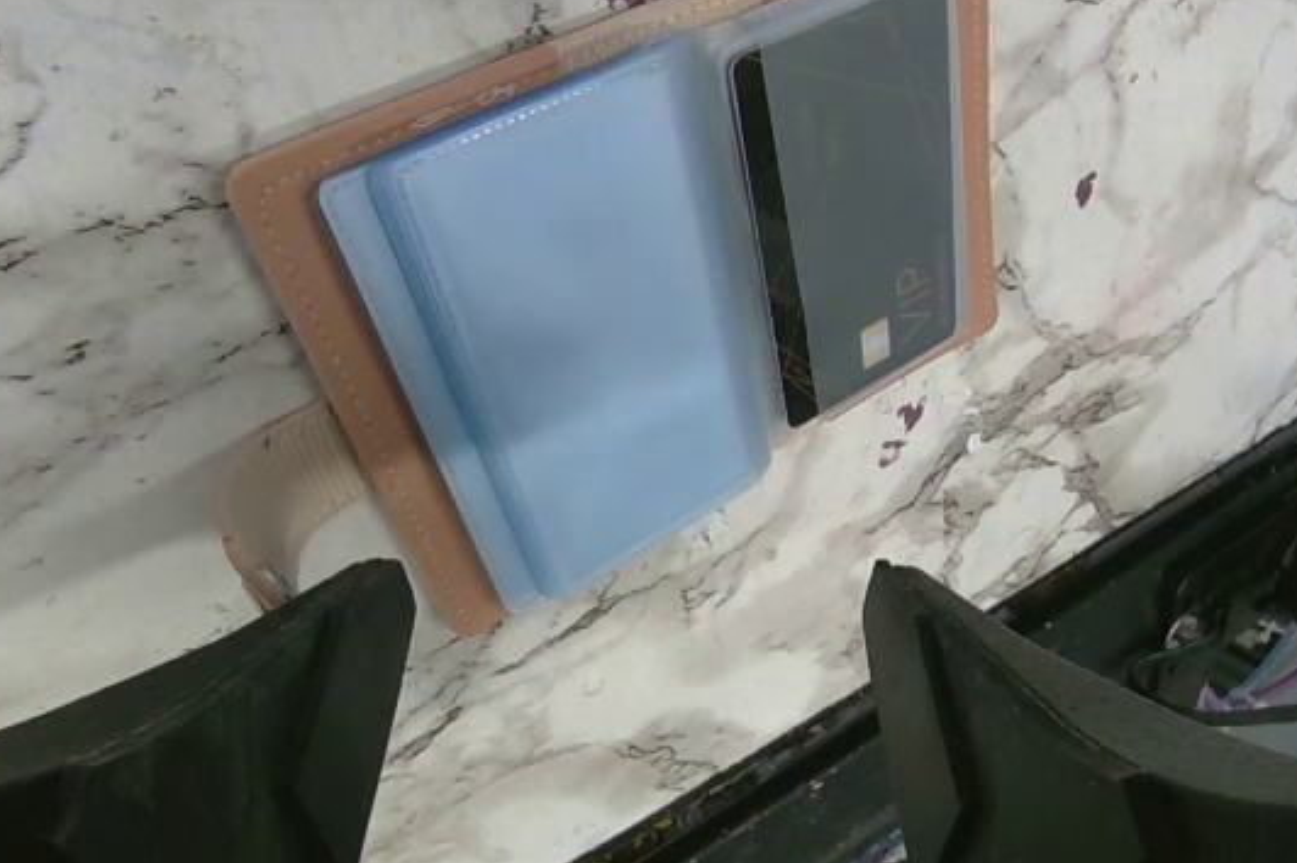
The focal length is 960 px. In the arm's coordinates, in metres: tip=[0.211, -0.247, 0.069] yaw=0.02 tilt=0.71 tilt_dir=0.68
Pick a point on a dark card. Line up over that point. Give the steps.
Dark card: at (842, 101)
Going straight down, the gripper lands at: (522, 486)
Error right in the picture: about 0.075 m
Error up in the picture: about 0.064 m
Picture right, in the arm's axes = (cos(yaw), sin(yaw)) = (cos(0.02), sin(0.02)) = (1.000, 0.020)
Picture up, in the arm's axes = (-sin(yaw), cos(yaw)) = (-0.020, 1.000)
Move = error right * picture right + error up * picture up = 0.075 * (1.000, 0.020) + 0.064 * (-0.020, 1.000) = (0.074, 0.066) m
New position = tip + move = (0.211, -0.247) + (0.074, 0.066) = (0.285, -0.181) m
Distance to move = sqrt(0.074^2 + 0.066^2) = 0.099 m
Lined up to begin with (within 0.02 m)? 0.099 >= 0.02, so no
